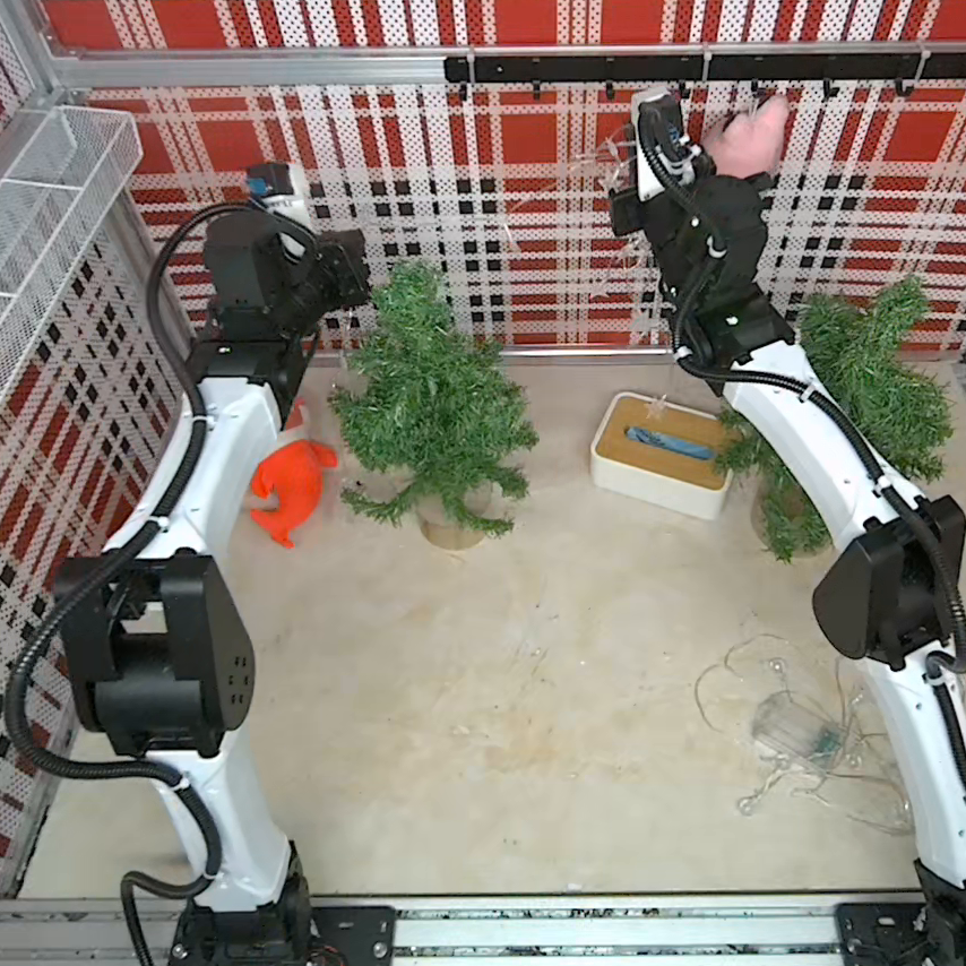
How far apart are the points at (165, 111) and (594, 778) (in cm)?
89.5
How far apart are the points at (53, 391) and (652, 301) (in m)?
0.791
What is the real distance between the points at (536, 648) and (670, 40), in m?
0.699
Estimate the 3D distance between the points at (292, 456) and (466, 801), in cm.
46.4
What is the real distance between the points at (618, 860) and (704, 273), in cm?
56.2
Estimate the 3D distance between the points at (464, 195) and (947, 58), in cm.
57.6
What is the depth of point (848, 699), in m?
0.899
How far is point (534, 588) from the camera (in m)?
0.998
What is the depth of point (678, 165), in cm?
70.9
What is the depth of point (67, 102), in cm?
92.1
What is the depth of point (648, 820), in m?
0.821
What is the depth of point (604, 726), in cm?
88.7
